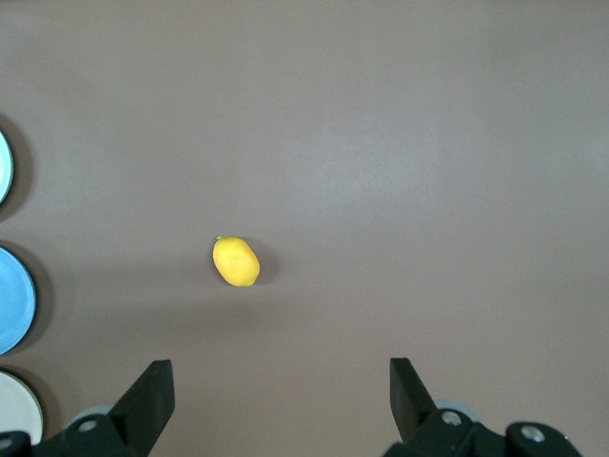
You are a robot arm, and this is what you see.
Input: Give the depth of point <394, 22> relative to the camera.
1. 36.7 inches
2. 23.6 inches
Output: 2
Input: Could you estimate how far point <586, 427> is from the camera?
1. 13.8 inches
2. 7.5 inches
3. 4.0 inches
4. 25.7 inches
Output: 4
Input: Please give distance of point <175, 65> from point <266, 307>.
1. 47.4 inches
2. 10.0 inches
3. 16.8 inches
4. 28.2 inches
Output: 3
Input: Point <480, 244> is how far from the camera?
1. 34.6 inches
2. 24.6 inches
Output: 2
